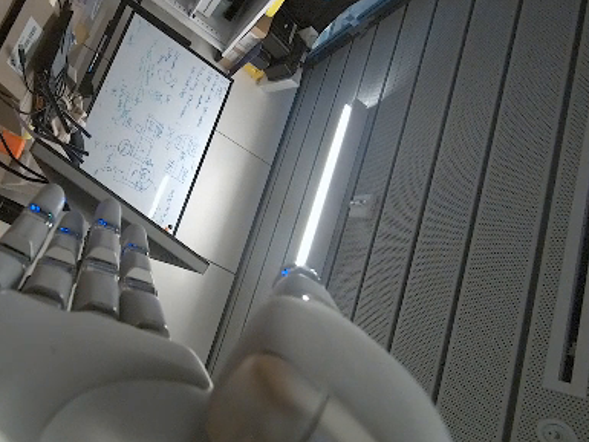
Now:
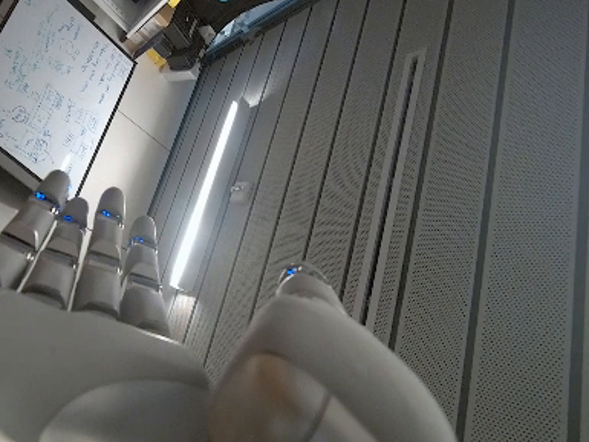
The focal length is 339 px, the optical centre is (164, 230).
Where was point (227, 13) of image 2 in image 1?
[332, 9]
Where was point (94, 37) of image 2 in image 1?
[190, 63]
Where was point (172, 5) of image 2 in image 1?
[269, 15]
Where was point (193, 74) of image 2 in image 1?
[295, 81]
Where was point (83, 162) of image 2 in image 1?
[184, 187]
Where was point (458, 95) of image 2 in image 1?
out of view
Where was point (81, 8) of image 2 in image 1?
[177, 37]
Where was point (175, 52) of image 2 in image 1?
[273, 62]
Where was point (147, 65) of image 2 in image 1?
[244, 80]
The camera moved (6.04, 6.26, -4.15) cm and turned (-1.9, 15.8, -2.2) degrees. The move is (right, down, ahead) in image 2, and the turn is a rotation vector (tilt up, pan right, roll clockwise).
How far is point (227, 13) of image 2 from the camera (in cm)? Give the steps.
In image 1: (332, 9)
Lens distortion: small, but non-square pixels can throw off triangulation
Depth ~ 240.1 cm
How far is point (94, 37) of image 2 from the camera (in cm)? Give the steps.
In image 1: (190, 63)
Lens distortion: small, but non-square pixels can throw off triangulation
Depth ~ 220.2 cm
